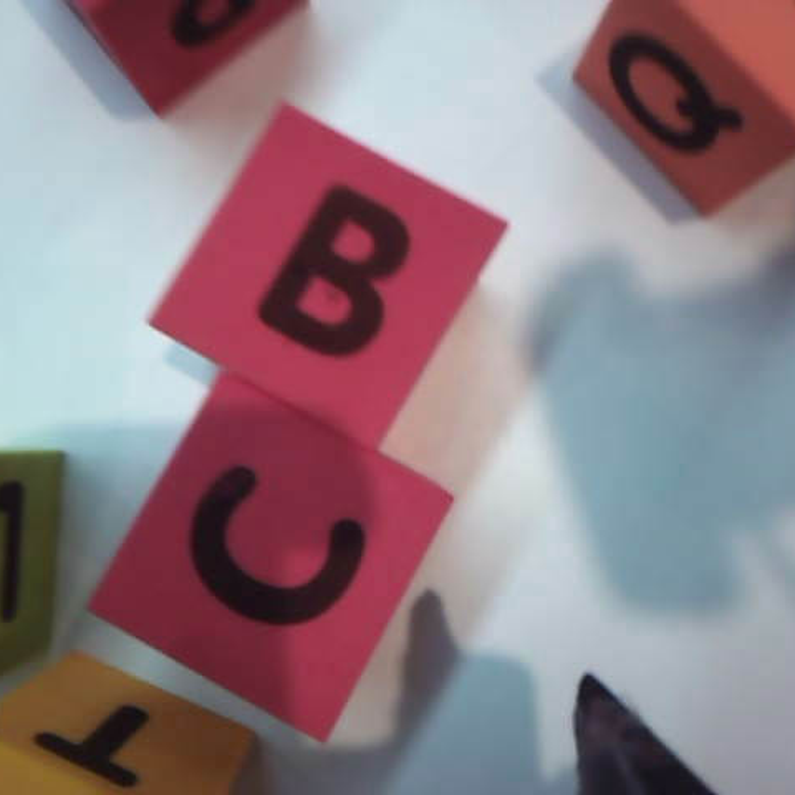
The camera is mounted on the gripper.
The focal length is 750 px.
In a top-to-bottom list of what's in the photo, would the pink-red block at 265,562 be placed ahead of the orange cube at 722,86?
no
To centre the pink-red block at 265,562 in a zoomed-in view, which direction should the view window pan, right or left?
left
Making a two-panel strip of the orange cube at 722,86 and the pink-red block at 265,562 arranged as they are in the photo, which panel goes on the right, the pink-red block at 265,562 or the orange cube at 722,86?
the orange cube
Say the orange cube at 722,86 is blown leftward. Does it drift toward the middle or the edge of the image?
the middle
